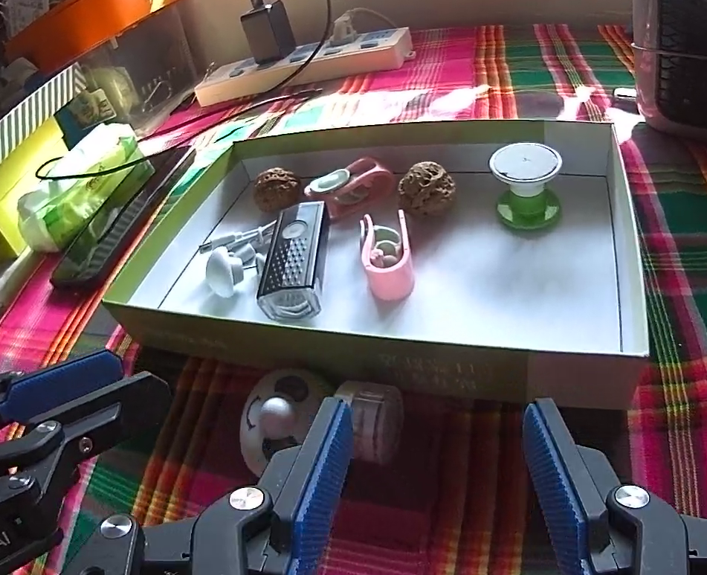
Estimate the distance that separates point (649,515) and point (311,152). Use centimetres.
around 26.3 cm
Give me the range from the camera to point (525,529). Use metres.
around 0.122 m
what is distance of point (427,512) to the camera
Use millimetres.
around 137 mm
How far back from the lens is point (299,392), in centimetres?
around 16.2 cm
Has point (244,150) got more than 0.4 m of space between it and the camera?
no
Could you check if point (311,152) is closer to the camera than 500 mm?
yes
